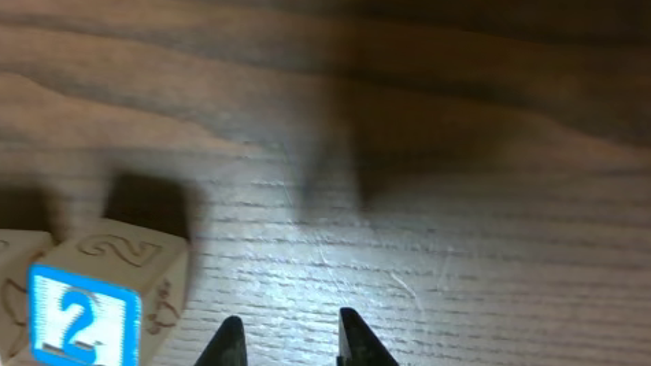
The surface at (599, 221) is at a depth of 4 in.
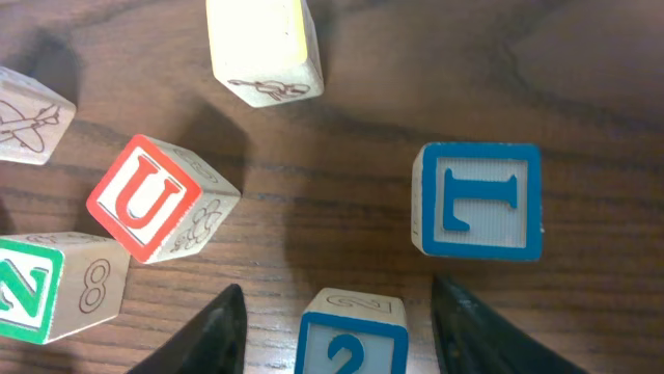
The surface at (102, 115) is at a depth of 6 in.
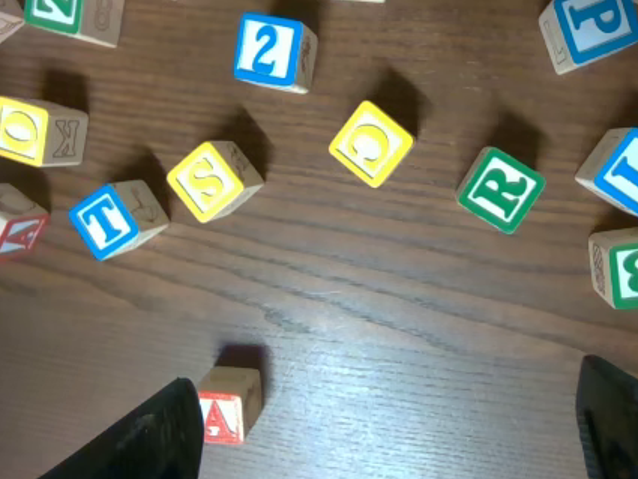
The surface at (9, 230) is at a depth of 11 in.
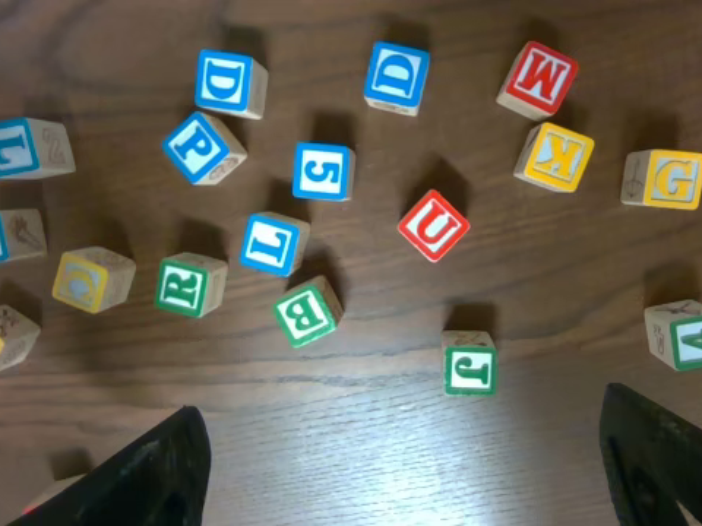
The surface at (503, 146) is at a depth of 11 in.
